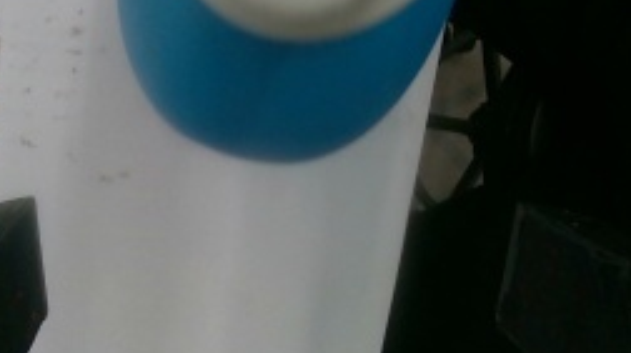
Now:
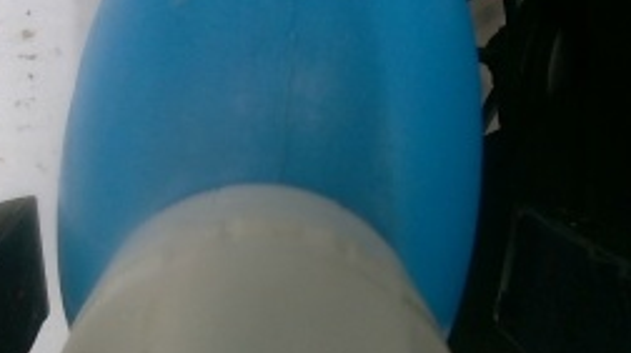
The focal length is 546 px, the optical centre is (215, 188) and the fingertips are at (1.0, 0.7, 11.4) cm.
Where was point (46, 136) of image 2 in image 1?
[80, 127]
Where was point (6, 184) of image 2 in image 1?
[35, 170]
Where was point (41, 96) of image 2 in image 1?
[81, 89]
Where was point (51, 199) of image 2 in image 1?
[76, 189]
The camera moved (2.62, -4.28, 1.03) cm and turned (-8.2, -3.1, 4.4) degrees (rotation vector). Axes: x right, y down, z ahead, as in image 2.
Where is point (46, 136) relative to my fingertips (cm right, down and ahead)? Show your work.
Same point in image 1: (80, 127)
Lens distortion: small
Without the rotation = (80, 127) rotated by (8.2, 3.1, -4.4) degrees = (101, 57)
Parallax in y = 57 - 136 = -79 px
Pixels from centre = 57 - 188 = -131 px
Depth = (focal length * move down - pixels from centre * move ahead) / parallax = (546 * (-4.28) - (-131) * 1.03) / (-79) = (-2336.88 - (-134.93)) / (-79) = -2201.95 / (-79) = 27.9 cm
Right of the camera = (x - centre x) * depth / focal length = (46 - 215) * 27.9 / 546 = -8.6 cm
Down from the camera = (y - centre y) * depth / focal length = (136 - 188) * 27.9 / 546 = -2.7 cm
From the fingertips = (right, down, depth) - fingertips = (-8.6, -2.7, 27.9) - (1.0, 0.7, 11.4) = (-9.6, -3.4, 16.5) cm
Would closing now pinch that exact spot? no
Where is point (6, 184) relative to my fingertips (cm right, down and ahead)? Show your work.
Same point in image 1: (35, 170)
Lens distortion: small
Without the rotation = (35, 170) rotated by (8.2, 3.1, -4.4) degrees = (61, 105)
Parallax in y = 105 - 184 = -79 px
Pixels from centre = 105 - 188 = -83 px
Depth = (focal length * move down - pixels from centre * move ahead) / parallax = (546 * (-4.28) - (-83) * 1.03) / (-79) = (-2336.88 - (-85.49)) / (-79) = -2251.39 / (-79) = 28.5 cm
Right of the camera = (x - centre x) * depth / focal length = (6 - 215) * 28.5 / 546 = -10.9 cm
Down from the camera = (y - centre y) * depth / focal length = (184 - 188) * 28.5 / 546 = -0.2 cm
From the fingertips = (right, down, depth) - fingertips = (-10.9, -0.2, 28.5) - (1.0, 0.7, 11.4) = (-11.9, -0.9, 17.1) cm
Would closing now pinch that exact spot? no
